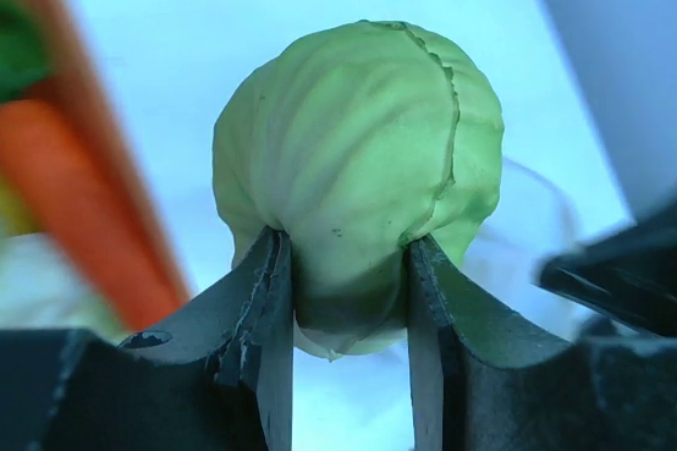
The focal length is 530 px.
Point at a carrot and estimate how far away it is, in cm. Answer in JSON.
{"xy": [32, 146], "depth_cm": 26.4}
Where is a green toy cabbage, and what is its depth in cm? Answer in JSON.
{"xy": [359, 127], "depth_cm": 11.4}
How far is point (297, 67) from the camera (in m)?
0.123
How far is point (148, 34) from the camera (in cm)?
45.2
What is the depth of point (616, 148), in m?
0.781
